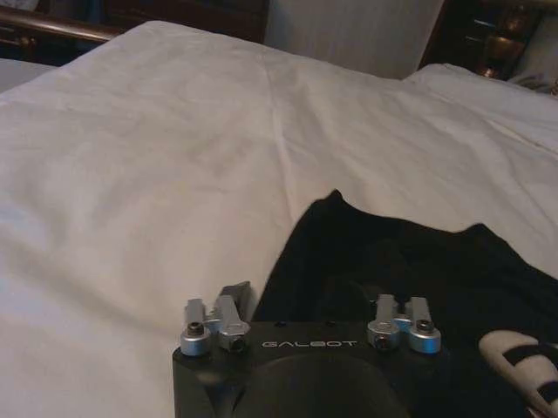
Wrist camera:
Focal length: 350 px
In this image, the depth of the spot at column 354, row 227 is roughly 285 millimetres.
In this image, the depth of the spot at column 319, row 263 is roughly 233 millimetres.
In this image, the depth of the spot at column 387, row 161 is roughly 495 millimetres.
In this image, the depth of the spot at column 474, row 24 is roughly 2884 millimetres.
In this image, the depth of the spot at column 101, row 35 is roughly 1198 millimetres.
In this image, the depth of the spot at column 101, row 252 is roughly 234 millimetres.
